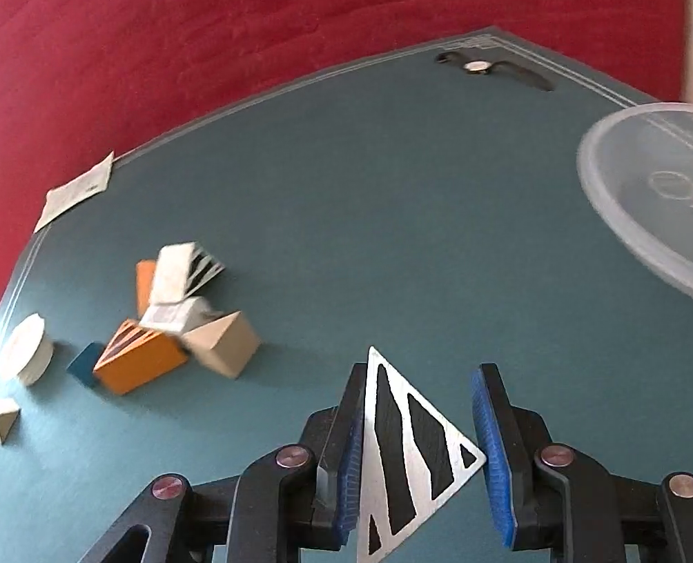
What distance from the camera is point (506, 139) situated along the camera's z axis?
32.5 cm

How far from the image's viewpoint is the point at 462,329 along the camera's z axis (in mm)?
211

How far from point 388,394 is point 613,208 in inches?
6.81

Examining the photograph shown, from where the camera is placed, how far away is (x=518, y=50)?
1.538 feet

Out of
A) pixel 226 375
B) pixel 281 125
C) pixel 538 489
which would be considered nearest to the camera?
pixel 538 489

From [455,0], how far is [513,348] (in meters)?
0.58

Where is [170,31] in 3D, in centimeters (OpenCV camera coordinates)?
(-27.1, -34.8, 50.1)

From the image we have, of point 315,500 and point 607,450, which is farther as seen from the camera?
point 607,450

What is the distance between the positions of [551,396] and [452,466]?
113mm

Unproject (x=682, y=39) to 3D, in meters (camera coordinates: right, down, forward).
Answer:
(0.692, -0.527, 0.585)

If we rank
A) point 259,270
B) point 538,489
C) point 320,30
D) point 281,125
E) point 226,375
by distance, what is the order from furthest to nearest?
point 320,30 > point 281,125 > point 259,270 > point 226,375 > point 538,489

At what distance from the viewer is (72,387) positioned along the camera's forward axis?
266 mm

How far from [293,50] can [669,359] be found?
59.6 centimetres

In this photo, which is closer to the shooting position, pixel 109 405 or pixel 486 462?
pixel 486 462

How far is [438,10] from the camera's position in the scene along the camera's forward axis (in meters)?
0.54

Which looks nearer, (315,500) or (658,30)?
(315,500)

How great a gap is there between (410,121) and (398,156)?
65 millimetres

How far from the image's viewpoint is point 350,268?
0.27 meters

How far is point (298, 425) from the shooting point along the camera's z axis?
0.20m

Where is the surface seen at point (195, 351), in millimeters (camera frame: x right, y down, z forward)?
(-87, 40, 232)

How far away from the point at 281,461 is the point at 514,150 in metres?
0.31

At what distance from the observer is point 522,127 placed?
331 mm

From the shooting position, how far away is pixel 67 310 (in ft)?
1.10
